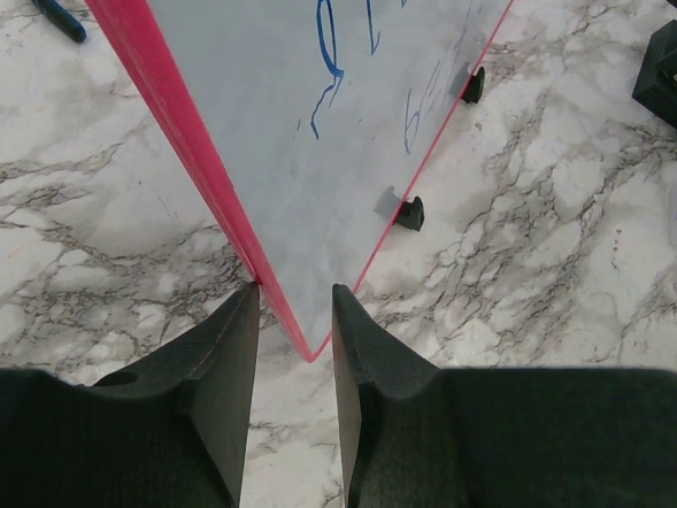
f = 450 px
(1) Would you say the board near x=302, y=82 is less than 3 centimeters from the gripper's fingertips?
Solution: no
